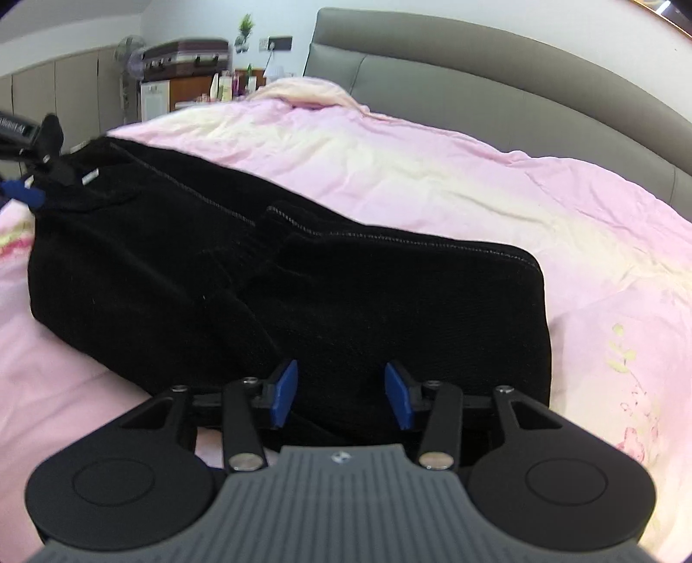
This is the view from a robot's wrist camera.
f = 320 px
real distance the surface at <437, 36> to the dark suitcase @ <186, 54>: 1.404 m.
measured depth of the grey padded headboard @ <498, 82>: 0.893 m.
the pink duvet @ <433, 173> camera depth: 0.542 m.
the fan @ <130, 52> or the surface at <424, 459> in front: The surface at <424, 459>.
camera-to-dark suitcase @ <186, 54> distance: 1.352 m.
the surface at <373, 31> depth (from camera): 1.038 m.
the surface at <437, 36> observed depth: 0.925 m.
